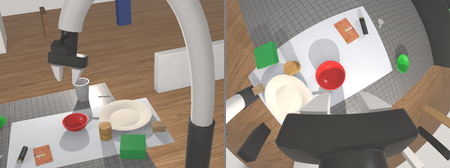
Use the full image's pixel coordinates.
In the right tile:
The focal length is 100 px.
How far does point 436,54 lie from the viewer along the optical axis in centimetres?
34.1

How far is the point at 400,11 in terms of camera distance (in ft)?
0.960

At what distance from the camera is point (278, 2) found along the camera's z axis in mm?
224

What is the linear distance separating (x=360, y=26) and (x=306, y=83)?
0.282 metres

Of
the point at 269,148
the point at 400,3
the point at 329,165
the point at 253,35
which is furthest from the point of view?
the point at 269,148

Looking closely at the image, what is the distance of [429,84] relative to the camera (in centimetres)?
132.6

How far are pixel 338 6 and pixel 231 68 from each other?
165.4 centimetres

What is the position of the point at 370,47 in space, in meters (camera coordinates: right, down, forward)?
(0.122, -0.135, 0.322)

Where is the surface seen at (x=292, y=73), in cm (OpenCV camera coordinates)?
(-13.4, -3.0, 25.9)

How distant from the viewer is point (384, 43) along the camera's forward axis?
325 millimetres

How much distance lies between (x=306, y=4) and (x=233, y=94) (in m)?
1.713

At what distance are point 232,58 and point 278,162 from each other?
7.258ft

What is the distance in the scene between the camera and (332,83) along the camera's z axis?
327 millimetres

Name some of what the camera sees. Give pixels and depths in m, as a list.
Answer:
- key (380, 22): 0.298 m
- bowl (330, 75): 0.325 m
- plate (286, 95): 0.320 m
- battery (363, 26): 0.282 m
- cylinder (291, 67): 0.255 m
- box (266, 55): 0.242 m

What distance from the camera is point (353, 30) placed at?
29.8cm

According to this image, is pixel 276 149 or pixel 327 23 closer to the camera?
pixel 327 23

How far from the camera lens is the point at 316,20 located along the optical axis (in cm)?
27.3

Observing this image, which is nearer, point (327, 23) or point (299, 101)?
point (327, 23)
